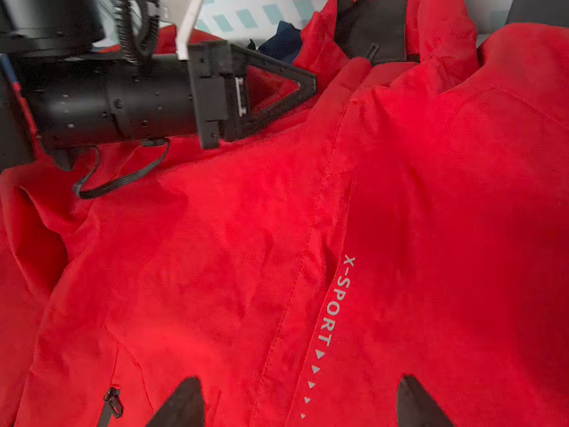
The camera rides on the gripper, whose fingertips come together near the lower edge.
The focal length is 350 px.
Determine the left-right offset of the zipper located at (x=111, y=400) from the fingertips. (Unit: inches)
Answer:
left: 6.7
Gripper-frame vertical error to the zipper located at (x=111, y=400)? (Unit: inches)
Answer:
down: 7.5
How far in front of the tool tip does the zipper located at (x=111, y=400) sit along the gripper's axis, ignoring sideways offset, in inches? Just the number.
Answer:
5.5
